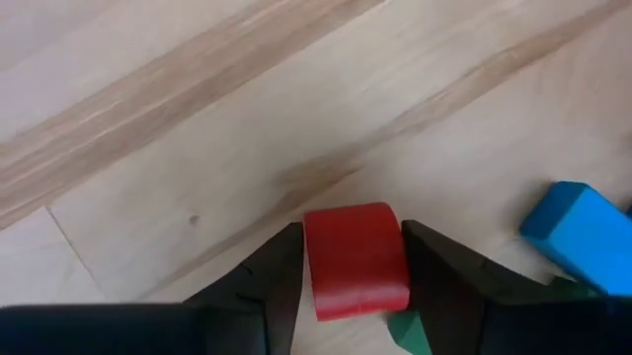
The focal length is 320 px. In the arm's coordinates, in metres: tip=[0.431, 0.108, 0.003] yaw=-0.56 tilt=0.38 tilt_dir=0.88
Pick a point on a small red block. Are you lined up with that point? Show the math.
Small red block: pixel (355, 259)
Going straight down, the gripper lands at: (349, 234)
Offset right in the picture ≈ -0.001 m
Offset up in the picture ≈ -0.004 m
Picture right, in the arm's axes = (cos(yaw), sin(yaw)) = (cos(-0.56), sin(-0.56)) = (0.847, -0.531)
Picture up, in the arm's axes = (-sin(yaw), cos(yaw)) = (0.531, 0.847)
Move = offset right × picture right + offset up × picture up = -0.001 × (0.847, -0.531) + (-0.004) × (0.531, 0.847) = (-0.003, -0.003) m
Goal = tip + move = (0.431, 0.108) + (-0.003, -0.003) = (0.428, 0.105) m
Length of the move = √((-0.003)² + (-0.003)²) = 0.004 m
Lined up (within 0.02 m)? 0.004 < 0.02, so yes
